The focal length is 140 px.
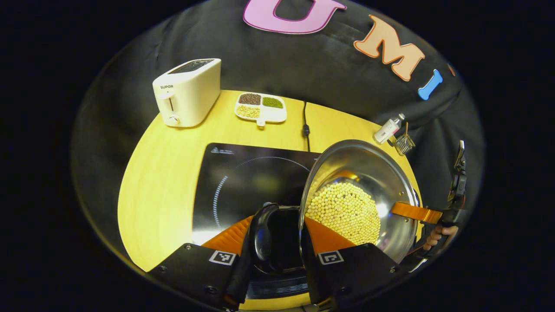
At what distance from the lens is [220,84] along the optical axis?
1.297 ft

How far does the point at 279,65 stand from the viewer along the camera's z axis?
0.358 meters

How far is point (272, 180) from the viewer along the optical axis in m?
0.231

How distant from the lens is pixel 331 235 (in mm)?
88

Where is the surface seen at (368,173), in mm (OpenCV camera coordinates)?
(157, 30, 206)

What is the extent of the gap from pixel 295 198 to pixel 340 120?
423 millimetres

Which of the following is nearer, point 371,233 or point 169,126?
point 371,233

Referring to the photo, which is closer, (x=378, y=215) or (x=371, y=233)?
(x=371, y=233)

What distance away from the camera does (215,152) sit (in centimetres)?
23.5

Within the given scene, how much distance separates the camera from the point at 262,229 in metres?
0.101

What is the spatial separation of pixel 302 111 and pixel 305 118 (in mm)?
49

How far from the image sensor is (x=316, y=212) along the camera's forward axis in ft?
0.580

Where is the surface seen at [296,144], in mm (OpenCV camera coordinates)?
(46, -41, 350)

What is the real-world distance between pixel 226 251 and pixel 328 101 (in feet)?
1.942

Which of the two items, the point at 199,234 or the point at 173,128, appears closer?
the point at 199,234

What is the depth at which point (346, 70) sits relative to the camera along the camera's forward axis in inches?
13.80

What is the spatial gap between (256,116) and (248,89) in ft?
0.604
